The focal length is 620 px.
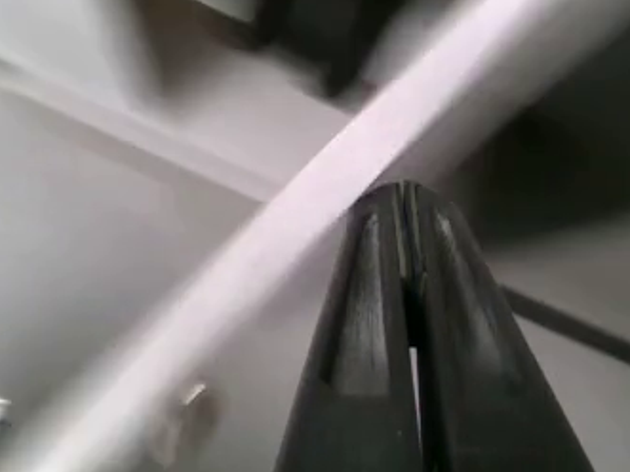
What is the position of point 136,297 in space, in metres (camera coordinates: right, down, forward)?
(-0.257, 0.089, 0.926)

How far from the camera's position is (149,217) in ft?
3.061

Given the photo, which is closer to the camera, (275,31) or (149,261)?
(275,31)

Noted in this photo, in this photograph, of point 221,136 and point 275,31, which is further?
point 221,136

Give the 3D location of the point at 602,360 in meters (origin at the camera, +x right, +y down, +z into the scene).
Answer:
(0.462, 0.200, 0.972)

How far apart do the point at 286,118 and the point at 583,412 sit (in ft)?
2.129

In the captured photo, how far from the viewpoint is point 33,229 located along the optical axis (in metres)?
0.919

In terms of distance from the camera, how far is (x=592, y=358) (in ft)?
3.189

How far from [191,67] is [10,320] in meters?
0.443

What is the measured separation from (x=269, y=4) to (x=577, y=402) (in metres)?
0.768

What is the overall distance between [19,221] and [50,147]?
0.115m

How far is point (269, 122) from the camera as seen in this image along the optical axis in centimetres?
80.6

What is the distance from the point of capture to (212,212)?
940 millimetres

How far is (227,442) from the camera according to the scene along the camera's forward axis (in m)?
0.922

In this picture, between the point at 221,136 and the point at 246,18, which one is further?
the point at 221,136

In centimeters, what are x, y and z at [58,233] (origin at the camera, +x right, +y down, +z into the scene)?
(-36.6, -0.4, 92.2)

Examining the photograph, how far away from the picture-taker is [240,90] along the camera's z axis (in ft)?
2.648

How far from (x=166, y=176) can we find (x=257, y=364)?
0.308 m

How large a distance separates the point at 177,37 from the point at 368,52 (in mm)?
321

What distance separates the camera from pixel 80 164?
93.1 cm

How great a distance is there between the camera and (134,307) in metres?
0.926
